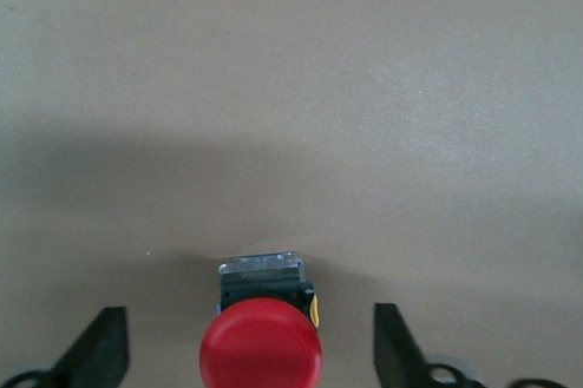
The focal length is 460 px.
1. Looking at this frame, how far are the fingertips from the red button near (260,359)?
The red button near (260,359) lies roughly 1.1 inches from the fingertips.
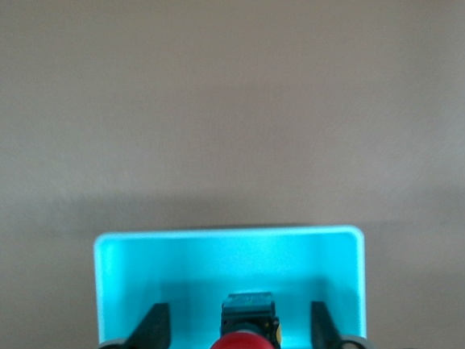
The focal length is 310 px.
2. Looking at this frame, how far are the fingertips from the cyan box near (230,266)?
The cyan box near (230,266) lies roughly 2.8 inches from the fingertips.
